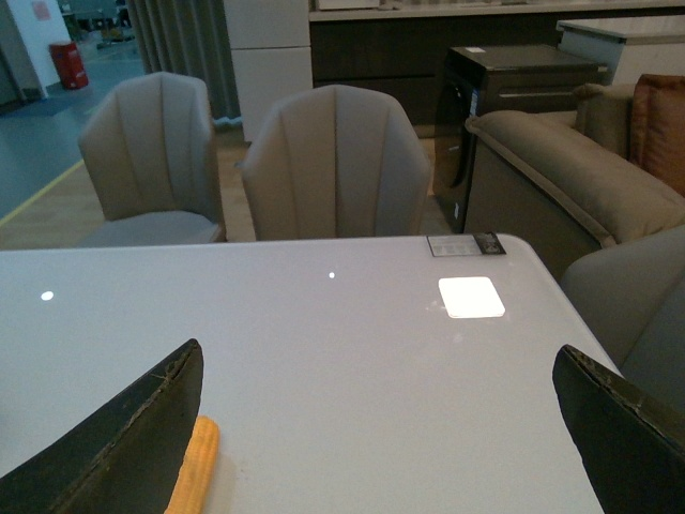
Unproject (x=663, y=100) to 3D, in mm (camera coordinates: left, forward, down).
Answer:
(-1029, 1358, -521)

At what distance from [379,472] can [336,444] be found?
5.5cm

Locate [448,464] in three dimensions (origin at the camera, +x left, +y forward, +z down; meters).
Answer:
(-0.113, 0.453, 0.216)

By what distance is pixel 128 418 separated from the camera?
0.07 meters

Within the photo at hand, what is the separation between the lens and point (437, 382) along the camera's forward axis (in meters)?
0.55

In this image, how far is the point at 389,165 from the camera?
1.02 m

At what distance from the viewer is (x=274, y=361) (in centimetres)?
58.1

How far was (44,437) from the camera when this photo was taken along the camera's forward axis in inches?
18.72

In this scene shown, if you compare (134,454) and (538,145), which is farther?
(538,145)

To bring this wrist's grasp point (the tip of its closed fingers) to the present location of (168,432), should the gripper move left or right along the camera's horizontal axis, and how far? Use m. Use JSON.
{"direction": "left", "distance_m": 0.042}

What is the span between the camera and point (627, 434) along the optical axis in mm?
77

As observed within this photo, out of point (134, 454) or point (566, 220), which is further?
point (566, 220)

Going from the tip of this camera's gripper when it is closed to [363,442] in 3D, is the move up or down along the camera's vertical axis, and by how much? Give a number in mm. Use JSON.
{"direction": "down", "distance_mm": 179}

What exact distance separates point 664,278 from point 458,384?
0.35 m

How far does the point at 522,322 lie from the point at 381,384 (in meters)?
0.25

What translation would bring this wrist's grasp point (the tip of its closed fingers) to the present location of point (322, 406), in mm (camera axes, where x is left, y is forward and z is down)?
(32, 416, 152)

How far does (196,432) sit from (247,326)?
0.763ft

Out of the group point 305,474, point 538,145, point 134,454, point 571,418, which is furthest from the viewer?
point 538,145

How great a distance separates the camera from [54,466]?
0.205ft

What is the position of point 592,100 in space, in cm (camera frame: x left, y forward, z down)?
(-89.2, 151.0, -57.9)

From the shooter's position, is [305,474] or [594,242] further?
[594,242]

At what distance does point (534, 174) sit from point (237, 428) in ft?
3.97

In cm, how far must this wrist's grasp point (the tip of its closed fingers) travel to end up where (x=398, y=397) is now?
45.5

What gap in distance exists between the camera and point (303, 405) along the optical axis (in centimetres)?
51.5

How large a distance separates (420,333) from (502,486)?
0.783 feet

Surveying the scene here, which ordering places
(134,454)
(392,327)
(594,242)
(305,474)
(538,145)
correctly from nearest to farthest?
1. (134,454)
2. (305,474)
3. (392,327)
4. (594,242)
5. (538,145)

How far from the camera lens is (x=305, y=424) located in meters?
0.49
